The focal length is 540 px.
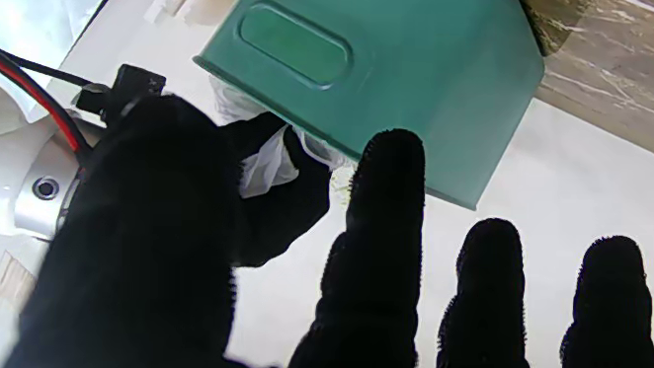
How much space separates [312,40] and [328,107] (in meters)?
0.041

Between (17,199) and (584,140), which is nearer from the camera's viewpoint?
(17,199)

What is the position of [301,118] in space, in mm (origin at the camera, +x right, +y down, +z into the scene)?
(-12, -36, 300)

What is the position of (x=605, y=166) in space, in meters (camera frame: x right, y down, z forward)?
(0.311, -0.019, 0.557)

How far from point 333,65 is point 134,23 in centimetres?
95.7

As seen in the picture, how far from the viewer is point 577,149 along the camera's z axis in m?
0.576

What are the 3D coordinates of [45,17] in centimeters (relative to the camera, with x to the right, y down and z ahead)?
(-80.7, -49.7, 176.7)

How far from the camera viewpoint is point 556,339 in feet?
1.823

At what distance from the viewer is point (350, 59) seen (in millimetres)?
295

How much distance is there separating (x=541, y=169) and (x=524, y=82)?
0.225 m

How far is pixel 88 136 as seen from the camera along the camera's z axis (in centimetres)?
36.9

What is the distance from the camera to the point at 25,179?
1.181ft

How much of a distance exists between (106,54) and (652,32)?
3.593ft

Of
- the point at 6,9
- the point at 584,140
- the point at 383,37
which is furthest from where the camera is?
the point at 6,9

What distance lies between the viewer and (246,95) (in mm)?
323

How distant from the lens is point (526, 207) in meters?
0.608

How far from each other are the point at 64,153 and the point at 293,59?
0.157m

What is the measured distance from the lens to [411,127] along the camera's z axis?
308mm

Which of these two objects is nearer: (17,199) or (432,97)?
(432,97)

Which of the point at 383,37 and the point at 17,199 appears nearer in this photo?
the point at 383,37

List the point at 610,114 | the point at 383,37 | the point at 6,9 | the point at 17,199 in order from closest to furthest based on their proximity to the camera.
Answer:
the point at 383,37, the point at 17,199, the point at 610,114, the point at 6,9

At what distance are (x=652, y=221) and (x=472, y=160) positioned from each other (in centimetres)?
26.8

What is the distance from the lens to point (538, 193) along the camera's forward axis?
1.975 ft
